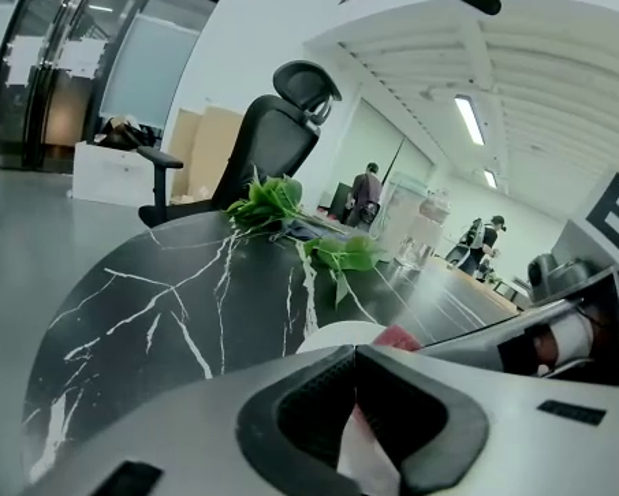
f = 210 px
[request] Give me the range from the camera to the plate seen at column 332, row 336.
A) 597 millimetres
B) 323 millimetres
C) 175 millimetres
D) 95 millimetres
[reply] C
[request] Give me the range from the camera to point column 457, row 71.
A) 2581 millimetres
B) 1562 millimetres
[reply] B
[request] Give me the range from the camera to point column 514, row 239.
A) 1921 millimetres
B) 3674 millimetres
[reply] B
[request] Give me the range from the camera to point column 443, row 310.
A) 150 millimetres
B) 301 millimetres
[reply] B
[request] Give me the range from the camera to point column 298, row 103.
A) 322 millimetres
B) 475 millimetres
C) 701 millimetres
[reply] C
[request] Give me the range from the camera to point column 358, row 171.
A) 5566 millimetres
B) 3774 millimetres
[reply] B
